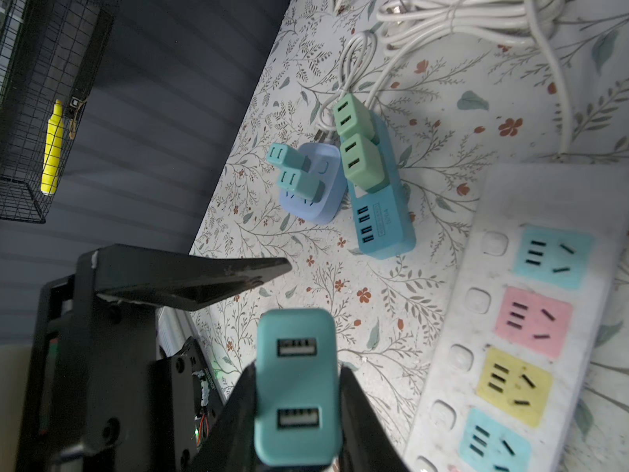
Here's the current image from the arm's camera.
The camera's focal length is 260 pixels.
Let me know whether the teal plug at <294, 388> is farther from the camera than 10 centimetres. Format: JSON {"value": false}
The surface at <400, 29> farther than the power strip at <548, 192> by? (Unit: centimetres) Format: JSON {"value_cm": 11.9}
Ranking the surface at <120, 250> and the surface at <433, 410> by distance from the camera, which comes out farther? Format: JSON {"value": "surface at <433, 410>"}
